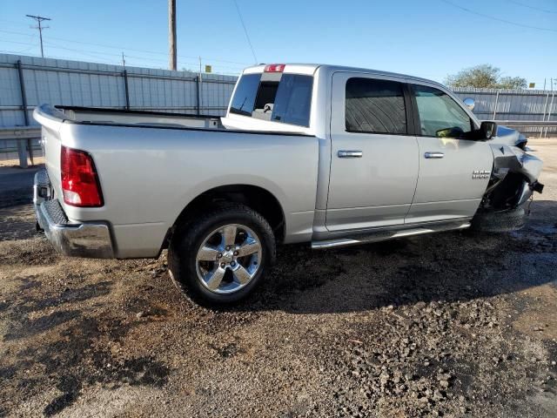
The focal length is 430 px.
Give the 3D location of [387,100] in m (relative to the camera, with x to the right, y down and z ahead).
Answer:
(1.07, -1.06, 4.22)

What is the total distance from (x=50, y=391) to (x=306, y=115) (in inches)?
112

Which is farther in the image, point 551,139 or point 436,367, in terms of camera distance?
point 551,139

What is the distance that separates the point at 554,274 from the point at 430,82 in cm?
243

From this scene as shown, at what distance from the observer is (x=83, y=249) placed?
9.71 feet

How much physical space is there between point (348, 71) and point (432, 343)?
8.02 feet

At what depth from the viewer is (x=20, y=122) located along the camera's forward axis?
35.6 ft

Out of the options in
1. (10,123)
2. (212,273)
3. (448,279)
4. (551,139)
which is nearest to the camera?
(212,273)

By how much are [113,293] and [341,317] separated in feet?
6.48

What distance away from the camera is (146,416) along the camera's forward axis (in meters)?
2.35

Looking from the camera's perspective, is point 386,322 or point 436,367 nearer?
point 436,367

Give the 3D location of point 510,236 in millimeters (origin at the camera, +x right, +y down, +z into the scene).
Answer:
(3133, 370, 5812)

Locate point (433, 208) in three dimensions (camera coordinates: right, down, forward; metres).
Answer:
(1.67, 0.00, 4.62)

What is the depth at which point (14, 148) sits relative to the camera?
11.2 meters

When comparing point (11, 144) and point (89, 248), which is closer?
point (89, 248)

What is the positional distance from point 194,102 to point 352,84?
482 inches

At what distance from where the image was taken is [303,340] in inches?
123

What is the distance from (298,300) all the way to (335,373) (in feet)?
3.43

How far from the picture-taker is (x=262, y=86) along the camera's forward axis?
15.3 feet

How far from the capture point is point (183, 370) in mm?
2754

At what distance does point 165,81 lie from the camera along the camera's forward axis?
46.9 feet

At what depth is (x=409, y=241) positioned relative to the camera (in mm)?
5465

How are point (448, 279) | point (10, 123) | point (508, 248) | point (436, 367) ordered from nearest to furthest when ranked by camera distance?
point (436, 367)
point (448, 279)
point (508, 248)
point (10, 123)
